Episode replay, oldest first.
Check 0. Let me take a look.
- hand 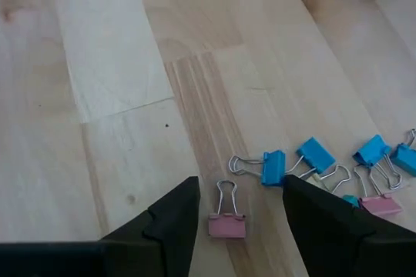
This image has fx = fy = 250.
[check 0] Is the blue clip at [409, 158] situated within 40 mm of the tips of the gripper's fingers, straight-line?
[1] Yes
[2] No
2
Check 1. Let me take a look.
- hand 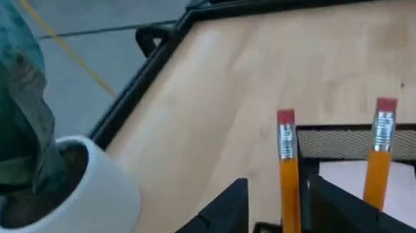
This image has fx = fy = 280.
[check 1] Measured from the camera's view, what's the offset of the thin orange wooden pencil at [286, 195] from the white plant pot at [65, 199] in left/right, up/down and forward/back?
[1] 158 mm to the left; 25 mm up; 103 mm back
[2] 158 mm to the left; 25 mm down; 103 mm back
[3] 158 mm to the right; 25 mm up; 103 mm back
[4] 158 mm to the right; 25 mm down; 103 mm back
3
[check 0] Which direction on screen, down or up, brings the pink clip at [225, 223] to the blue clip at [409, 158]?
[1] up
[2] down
1
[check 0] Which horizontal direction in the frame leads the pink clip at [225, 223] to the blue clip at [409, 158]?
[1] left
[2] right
2
